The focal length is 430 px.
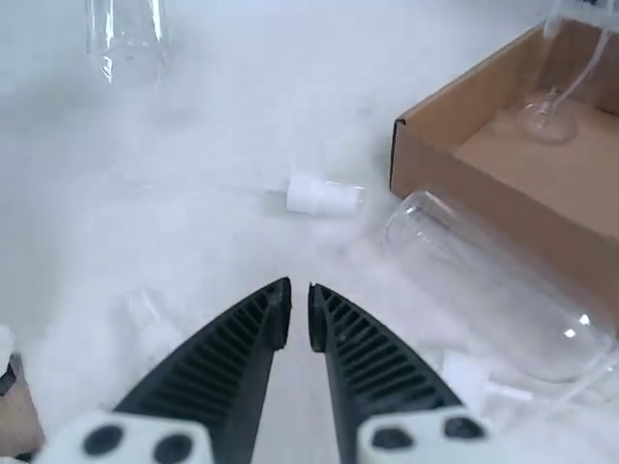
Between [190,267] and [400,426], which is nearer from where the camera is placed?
[400,426]

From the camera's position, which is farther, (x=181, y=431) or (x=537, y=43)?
(x=537, y=43)

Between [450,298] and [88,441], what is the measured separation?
174mm

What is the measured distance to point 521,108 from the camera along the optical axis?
0.313 meters

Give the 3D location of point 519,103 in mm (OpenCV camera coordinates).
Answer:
(146, -92, 315)

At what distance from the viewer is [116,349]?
0.654 ft

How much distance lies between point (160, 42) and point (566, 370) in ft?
1.238

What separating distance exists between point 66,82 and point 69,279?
0.192m

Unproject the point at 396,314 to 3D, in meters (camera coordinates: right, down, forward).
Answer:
(0.037, 0.039, 0.206)

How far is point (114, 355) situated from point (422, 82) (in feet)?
0.891

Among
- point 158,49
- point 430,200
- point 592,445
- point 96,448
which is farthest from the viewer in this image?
point 158,49

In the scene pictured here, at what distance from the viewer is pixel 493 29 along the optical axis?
391 mm

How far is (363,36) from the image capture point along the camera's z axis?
0.375 meters

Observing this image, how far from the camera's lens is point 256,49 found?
1.181 feet

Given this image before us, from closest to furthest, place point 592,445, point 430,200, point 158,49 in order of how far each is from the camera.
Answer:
point 592,445 < point 430,200 < point 158,49

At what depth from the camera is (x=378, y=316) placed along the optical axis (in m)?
0.205

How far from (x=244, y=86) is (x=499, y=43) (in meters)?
0.219

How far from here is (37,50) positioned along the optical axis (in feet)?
1.219

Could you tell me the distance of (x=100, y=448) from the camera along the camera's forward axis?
7.0cm

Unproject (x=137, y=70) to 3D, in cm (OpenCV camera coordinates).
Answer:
(-14.2, -12.8, 34.5)

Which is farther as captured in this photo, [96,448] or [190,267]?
[190,267]

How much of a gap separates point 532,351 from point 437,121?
14.1cm

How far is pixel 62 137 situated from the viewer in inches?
11.56
